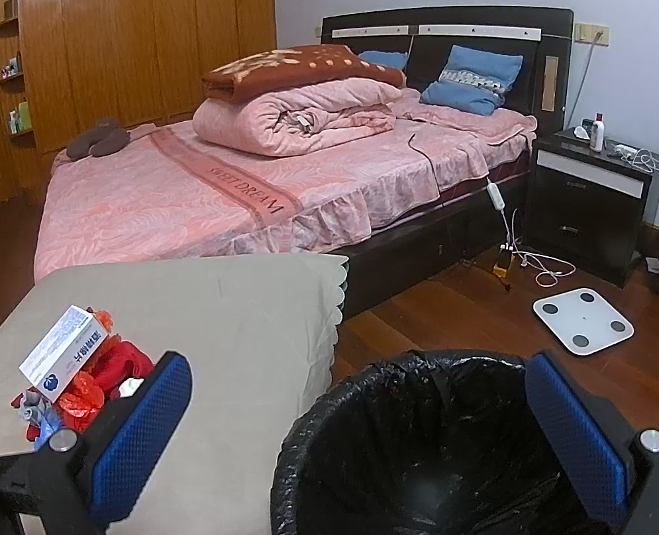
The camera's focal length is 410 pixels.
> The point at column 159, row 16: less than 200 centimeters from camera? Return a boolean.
False
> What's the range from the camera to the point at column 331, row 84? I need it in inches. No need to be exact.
Roughly 53 inches.
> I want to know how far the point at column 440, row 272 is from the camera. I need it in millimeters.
Roughly 1473 millimeters.
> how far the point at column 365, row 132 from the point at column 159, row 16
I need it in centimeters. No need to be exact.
Roughly 249 centimeters.
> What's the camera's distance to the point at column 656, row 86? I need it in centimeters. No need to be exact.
Roughly 110 centimeters.
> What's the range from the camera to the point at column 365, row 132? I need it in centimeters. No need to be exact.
Roughly 146 centimeters.
